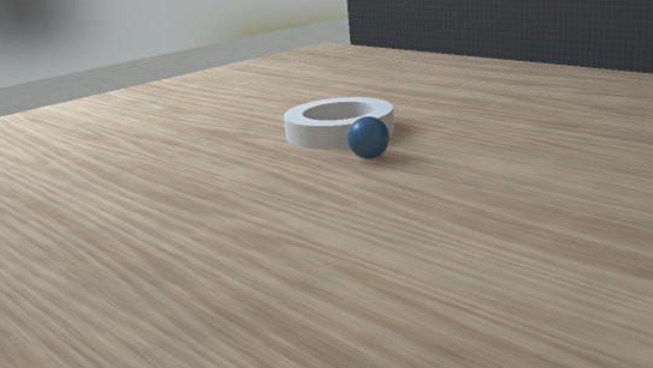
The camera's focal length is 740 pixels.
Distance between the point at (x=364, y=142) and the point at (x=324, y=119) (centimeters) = 15.5
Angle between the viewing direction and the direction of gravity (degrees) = 70
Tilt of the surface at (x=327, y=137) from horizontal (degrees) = 90
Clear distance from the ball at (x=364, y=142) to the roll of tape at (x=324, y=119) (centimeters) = 2.2
